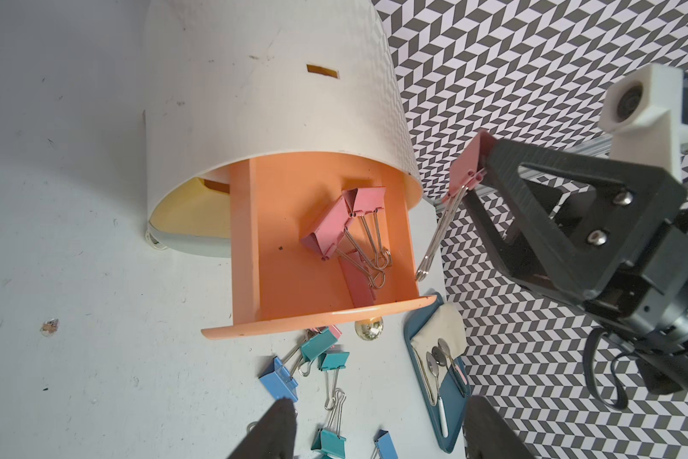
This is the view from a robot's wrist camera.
Q1. Is the pink clip located at 323,238 a place that the blue clip located at 278,380 reaches by moving closer to the camera or farther from the camera?
A1. closer

Q2. In the image, to move the pink clip located at 323,238 to the blue clip located at 278,380, is the direction down or up?
A2. down

Q3. Are the parallel jaws to the left of the pink clip located at 323,238? Write 1 for yes and 0 for no.
A3. 0

Q4. On which side of the gripper does the blue clip located at 278,380 appear in the picture, right or left?
A4. left

